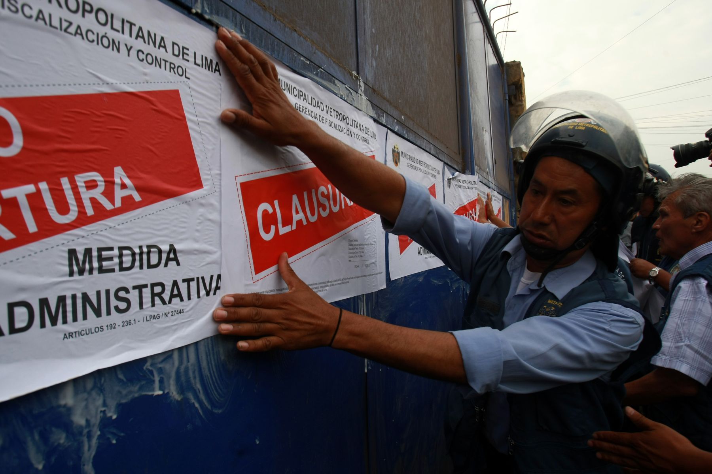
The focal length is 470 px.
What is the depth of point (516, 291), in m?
0.802
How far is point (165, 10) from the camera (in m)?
0.521
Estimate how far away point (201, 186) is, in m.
0.562
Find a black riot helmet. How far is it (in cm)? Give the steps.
Location: (591, 151)
Edges: (563, 92), (616, 264)
Size in the image = √((616 - 563)² + (264 - 92)²) = 180 px
Actual size ≈ 30.3 cm
Distance from the camera = focal length × actual size / size in the image = 470 × 30.3 / 180 = 79.1 cm
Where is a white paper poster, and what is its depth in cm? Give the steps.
Location: (298, 205)
Edges: (279, 66), (322, 296)
Size in the image = √((322 - 279)² + (296 - 66)²) = 234 px
Actual size ≈ 35.7 cm
Distance from the camera = focal length × actual size / size in the image = 470 × 35.7 / 234 = 71.7 cm
